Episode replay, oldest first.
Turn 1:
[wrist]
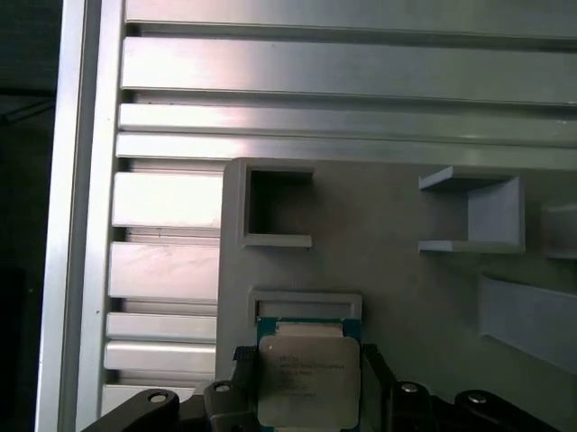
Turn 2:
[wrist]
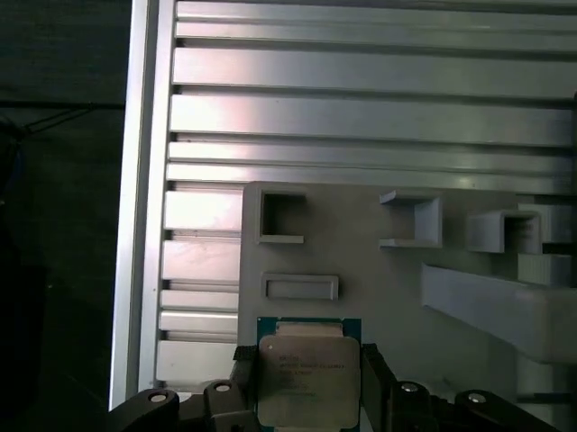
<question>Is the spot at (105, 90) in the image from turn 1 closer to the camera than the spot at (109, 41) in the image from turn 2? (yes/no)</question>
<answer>Yes</answer>
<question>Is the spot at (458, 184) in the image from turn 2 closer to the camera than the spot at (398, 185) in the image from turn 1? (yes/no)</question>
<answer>No</answer>
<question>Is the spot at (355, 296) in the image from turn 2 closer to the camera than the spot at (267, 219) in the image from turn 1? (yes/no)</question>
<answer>No</answer>
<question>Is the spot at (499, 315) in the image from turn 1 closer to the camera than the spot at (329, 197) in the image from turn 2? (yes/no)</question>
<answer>Yes</answer>
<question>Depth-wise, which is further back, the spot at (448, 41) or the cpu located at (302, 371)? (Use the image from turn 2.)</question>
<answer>The spot at (448, 41)</answer>
